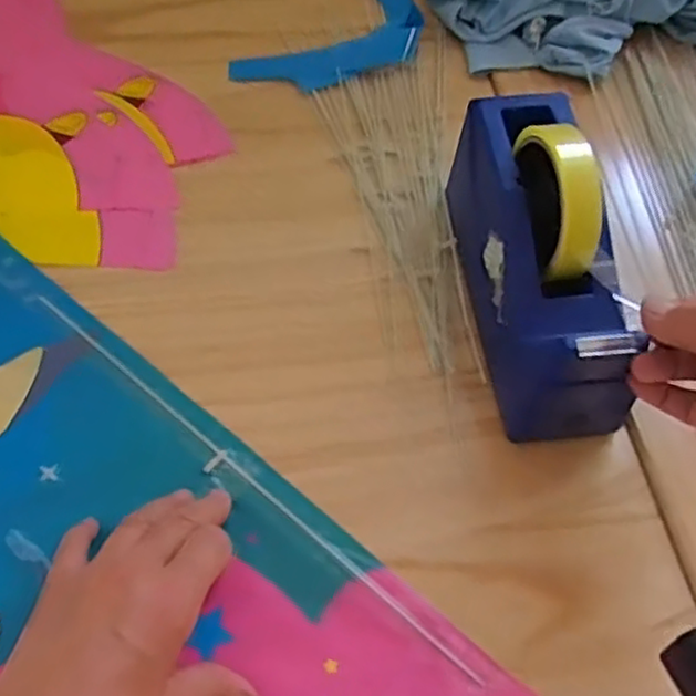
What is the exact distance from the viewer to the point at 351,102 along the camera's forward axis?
61.9cm

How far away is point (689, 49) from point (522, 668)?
52.6 cm

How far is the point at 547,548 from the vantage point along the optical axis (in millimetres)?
447

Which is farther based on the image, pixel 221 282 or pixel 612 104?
pixel 612 104

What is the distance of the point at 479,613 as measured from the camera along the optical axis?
42.9 cm

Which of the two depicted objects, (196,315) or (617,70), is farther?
(617,70)

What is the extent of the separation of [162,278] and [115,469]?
0.477ft

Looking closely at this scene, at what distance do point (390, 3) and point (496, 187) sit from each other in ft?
0.918

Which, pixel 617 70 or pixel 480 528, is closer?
pixel 480 528

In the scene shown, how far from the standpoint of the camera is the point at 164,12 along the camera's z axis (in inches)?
26.25

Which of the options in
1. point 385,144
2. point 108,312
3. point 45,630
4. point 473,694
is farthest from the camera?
point 385,144

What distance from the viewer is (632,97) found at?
0.628 m

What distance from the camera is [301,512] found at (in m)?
0.457

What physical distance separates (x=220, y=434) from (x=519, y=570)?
0.191 m

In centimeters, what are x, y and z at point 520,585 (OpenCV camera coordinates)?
(9.4, 13.0, 43.7)

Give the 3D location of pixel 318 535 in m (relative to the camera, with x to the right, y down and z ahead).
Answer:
(-0.017, 0.106, 0.449)

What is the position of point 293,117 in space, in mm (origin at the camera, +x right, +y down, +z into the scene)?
(-43, -181, 612)

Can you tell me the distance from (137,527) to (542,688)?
0.225 metres

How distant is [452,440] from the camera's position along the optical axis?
483 mm

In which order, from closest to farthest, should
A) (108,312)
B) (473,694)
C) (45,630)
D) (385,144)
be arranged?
(45,630), (473,694), (108,312), (385,144)

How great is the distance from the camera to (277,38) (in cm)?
65.3

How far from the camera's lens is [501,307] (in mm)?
474

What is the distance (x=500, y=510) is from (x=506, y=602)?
52 mm
